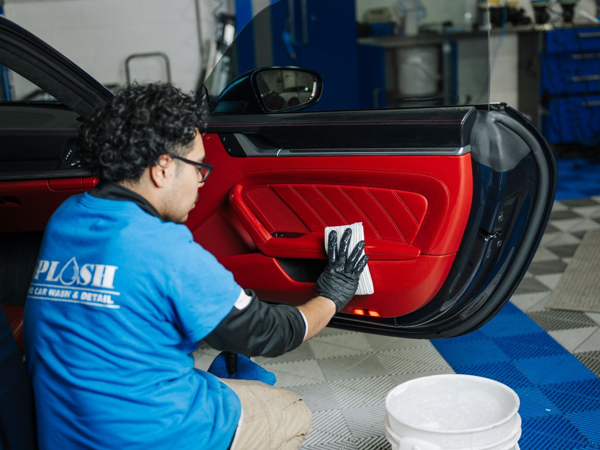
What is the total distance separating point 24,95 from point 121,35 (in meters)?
1.05

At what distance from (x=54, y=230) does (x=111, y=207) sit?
14 cm

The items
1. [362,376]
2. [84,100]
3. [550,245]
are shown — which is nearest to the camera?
[84,100]

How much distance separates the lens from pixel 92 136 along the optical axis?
3.88 ft

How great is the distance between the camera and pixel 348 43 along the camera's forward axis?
7.46 feet

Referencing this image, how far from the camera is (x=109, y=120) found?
3.83ft

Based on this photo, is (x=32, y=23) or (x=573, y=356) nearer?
(x=573, y=356)

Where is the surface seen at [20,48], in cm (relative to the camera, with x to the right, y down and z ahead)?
(-79, -49, 164)

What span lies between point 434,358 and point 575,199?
10.3ft

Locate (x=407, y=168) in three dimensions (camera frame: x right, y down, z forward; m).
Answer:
(0.28, -0.15, 1.55)

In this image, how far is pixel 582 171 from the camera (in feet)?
20.0

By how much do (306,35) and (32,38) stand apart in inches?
37.8

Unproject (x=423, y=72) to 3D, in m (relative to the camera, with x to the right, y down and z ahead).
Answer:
(1.18, -1.47, 5.69)

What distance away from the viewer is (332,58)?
2.04 meters

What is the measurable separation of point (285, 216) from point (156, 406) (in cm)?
81

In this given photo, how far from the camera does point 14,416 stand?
1160 mm

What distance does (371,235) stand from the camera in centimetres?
168

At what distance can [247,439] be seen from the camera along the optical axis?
49.4 inches

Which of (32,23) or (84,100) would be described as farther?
(32,23)

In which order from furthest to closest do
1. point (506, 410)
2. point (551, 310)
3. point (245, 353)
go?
point (551, 310) → point (506, 410) → point (245, 353)

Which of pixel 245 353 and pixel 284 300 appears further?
pixel 284 300

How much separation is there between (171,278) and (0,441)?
1.57ft

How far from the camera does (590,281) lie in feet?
10.00
